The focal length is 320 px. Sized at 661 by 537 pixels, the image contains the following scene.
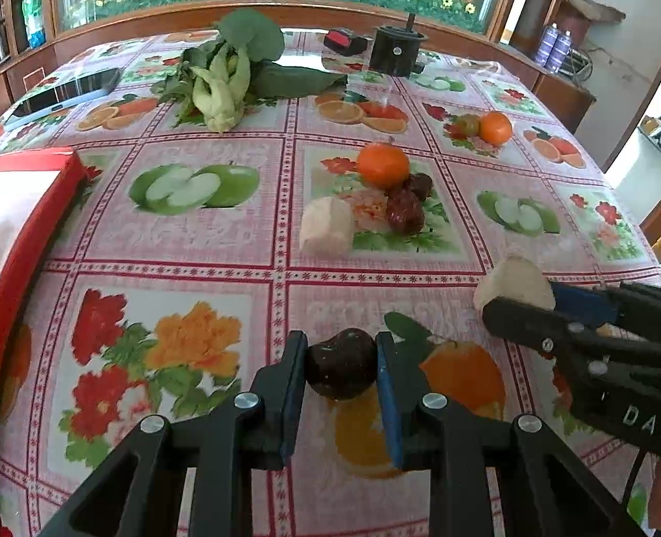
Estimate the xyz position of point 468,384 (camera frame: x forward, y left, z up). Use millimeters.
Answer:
(135, -65, -56)

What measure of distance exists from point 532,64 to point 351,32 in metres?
1.087

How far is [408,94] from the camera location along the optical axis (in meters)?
0.316

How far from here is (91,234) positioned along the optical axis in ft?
0.495

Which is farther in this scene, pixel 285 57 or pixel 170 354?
pixel 285 57

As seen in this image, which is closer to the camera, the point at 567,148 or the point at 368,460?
the point at 368,460

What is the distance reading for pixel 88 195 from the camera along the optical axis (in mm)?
168

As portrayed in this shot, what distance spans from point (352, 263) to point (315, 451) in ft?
0.307

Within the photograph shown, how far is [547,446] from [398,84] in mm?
384

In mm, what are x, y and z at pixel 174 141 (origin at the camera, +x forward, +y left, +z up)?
(208, 120, 96)

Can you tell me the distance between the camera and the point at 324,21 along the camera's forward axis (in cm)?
85.9

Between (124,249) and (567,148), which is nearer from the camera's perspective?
(124,249)

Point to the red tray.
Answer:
(9,271)

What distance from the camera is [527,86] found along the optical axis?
97.6cm

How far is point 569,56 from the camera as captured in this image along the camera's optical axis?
83.0 cm

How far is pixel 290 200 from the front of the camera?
0.603ft

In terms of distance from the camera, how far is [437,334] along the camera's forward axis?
5.82 inches

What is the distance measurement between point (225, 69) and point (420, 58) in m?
0.339
